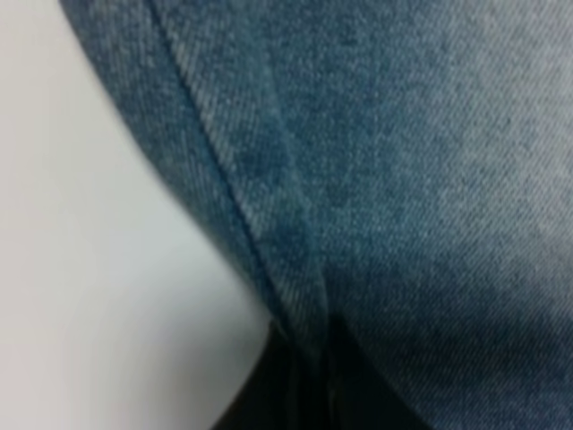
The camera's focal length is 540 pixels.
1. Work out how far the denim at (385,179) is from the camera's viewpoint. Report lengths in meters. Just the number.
0.104
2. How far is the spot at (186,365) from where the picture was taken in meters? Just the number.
0.117
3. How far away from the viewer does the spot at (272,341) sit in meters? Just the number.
0.103
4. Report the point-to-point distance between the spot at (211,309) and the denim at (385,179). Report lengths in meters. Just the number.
0.044
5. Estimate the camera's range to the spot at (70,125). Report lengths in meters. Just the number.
0.099
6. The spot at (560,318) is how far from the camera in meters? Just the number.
0.114
